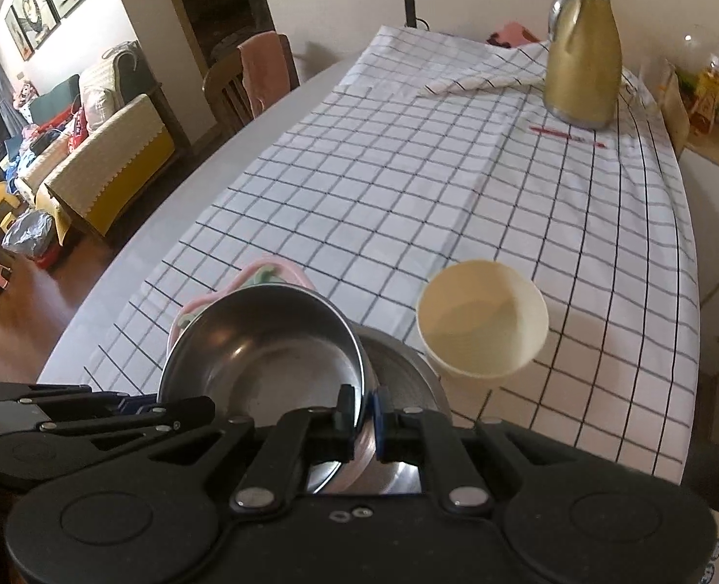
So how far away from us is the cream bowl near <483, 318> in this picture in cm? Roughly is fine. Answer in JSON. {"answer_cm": 35}
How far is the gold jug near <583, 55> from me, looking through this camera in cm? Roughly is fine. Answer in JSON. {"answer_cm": 42}
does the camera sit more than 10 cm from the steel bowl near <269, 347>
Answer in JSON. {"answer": true}
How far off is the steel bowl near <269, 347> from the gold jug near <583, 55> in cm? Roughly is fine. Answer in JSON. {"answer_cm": 64}
